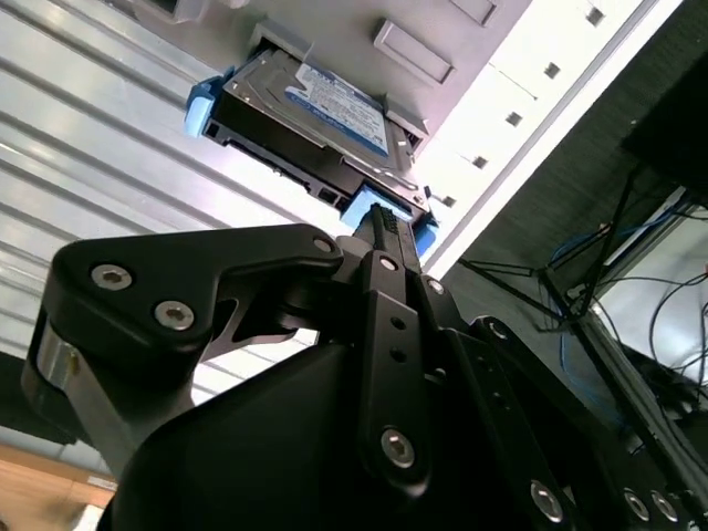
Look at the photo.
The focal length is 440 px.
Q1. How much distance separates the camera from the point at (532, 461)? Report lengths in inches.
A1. 2.8 in.

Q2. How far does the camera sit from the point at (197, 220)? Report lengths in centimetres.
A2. 37.0 cm.

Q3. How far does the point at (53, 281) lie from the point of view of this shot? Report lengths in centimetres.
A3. 7.0 cm.

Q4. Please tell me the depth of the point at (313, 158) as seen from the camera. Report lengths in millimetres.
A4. 183 mm.

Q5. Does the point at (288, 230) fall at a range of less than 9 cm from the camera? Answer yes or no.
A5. No.

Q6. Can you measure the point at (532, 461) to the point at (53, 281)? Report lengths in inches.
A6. 3.3 in.

